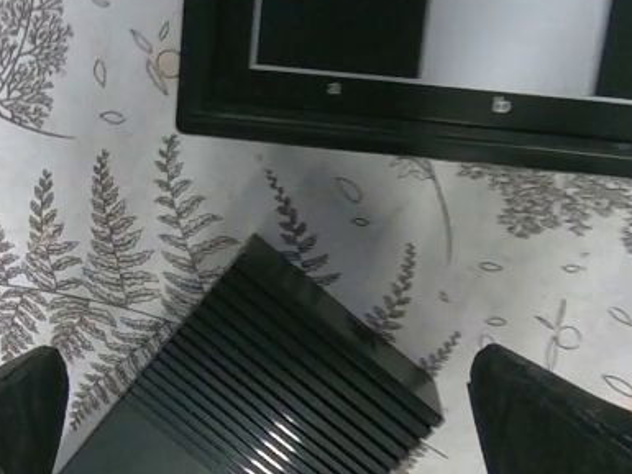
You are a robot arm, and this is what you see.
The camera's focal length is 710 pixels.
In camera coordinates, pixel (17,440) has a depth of 11.7 centimetres.
